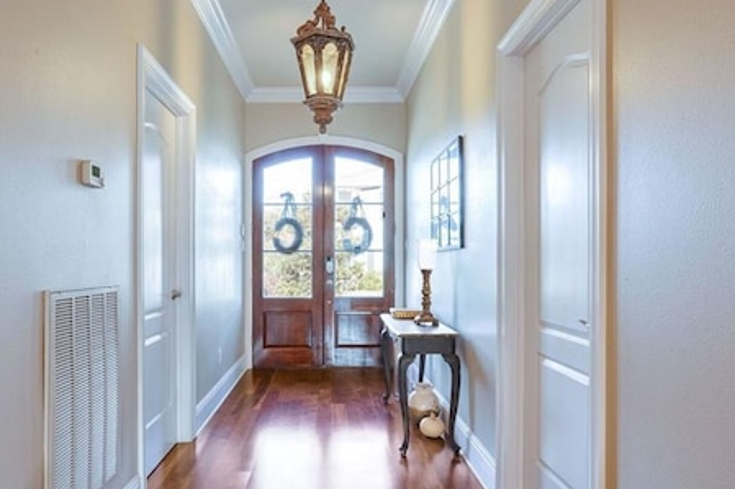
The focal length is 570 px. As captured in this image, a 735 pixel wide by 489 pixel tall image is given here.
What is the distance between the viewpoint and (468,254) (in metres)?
3.26

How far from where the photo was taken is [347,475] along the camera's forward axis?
117 inches

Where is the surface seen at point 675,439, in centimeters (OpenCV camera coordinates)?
(71, 45, 138)

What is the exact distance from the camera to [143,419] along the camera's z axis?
2536mm

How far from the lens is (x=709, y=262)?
1.25 metres

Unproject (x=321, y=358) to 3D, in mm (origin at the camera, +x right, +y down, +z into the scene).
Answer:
(-484, 1184, 5884)

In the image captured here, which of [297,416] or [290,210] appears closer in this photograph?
[297,416]

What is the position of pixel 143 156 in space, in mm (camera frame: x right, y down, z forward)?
(-1041, -409, 2577)

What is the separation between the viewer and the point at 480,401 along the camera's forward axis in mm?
3028

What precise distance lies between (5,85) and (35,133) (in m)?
0.19

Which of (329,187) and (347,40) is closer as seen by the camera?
(347,40)

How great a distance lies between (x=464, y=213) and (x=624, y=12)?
1.79 m

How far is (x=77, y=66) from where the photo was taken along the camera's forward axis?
1.89 m

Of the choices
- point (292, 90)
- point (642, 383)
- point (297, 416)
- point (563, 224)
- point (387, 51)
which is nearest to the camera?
point (642, 383)

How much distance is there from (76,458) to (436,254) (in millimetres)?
2896

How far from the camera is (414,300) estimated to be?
5.46 meters

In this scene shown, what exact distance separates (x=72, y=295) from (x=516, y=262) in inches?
70.2

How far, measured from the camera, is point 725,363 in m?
1.20

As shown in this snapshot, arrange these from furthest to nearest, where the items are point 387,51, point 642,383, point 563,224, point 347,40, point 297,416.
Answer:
point 387,51 → point 297,416 → point 347,40 → point 563,224 → point 642,383

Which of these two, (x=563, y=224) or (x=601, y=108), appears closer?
(x=601, y=108)

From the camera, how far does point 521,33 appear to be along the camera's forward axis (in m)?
2.40

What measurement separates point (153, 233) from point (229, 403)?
198cm

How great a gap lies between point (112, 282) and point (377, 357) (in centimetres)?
402
